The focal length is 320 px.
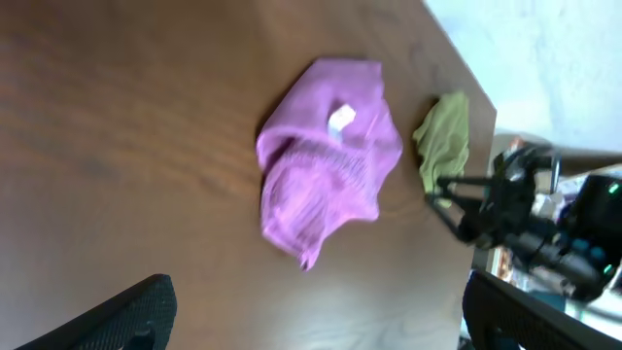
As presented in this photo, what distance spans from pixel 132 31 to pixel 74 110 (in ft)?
0.207

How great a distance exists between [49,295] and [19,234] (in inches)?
1.62

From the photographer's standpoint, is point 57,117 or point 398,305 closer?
point 57,117

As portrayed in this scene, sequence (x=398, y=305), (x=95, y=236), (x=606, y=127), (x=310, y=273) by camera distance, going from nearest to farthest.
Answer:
(x=95, y=236)
(x=310, y=273)
(x=398, y=305)
(x=606, y=127)

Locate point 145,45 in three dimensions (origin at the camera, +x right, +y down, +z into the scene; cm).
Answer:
(-11.4, -8.8, 21.2)

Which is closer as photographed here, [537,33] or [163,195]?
[163,195]

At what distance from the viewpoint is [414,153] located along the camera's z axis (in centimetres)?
52.9

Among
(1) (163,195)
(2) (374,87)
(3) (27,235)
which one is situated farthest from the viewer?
(2) (374,87)

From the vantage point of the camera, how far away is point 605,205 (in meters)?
0.336

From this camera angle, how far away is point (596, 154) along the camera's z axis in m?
1.140

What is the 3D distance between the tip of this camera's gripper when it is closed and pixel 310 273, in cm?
28.2

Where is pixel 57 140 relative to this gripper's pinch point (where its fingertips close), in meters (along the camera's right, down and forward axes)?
(-0.149, -0.054, 0.088)

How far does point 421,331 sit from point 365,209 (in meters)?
0.435

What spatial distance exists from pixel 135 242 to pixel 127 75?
0.114 metres

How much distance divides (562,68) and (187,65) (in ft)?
2.536

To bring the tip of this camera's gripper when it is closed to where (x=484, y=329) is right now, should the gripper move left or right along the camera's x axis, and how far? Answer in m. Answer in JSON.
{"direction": "right", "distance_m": 0.047}

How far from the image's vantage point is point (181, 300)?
252 millimetres

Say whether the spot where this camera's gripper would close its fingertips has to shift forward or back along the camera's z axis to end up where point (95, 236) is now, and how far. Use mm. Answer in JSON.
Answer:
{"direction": "forward", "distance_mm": 108}

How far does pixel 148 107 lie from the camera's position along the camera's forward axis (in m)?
0.218

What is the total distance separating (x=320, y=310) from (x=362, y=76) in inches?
10.99

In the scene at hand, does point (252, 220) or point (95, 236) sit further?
point (252, 220)

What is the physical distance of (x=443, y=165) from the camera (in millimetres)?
583

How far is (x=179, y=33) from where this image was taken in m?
0.227

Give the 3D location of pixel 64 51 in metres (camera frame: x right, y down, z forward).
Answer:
(-0.144, -0.072, 0.181)

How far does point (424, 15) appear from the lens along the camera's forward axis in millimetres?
500

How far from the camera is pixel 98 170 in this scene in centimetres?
20.0

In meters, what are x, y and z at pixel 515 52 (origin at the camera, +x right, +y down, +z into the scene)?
(0.414, -0.254, 0.641)
